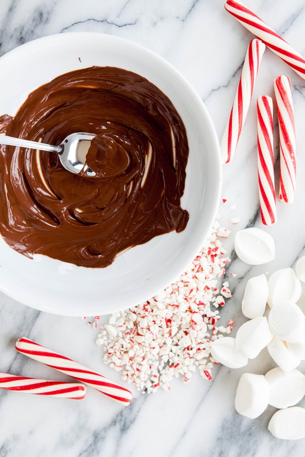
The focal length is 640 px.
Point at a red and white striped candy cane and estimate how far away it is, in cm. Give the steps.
Pixel: (266, 160)
Edges: (264, 95), (268, 224)
Apparent size = sqrt((268 - 264)**2 + (224 - 95)**2) = 129 px
Actual size ~ 9.4 cm
Depth = focal length * actual size / apparent size = 640 * 9.4 / 129 = 46.6 cm
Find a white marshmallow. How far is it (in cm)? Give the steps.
Pixel: (255, 297)
Edges: (250, 318), (260, 274)
Apparent size = sqrt((260 - 250)**2 + (318 - 274)**2) = 45 px
Actual size ~ 3.3 cm
Depth = focal length * actual size / apparent size = 640 * 3.3 / 45 = 46.9 cm
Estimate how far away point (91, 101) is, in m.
0.436
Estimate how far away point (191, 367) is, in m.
0.483
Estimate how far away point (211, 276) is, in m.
0.480
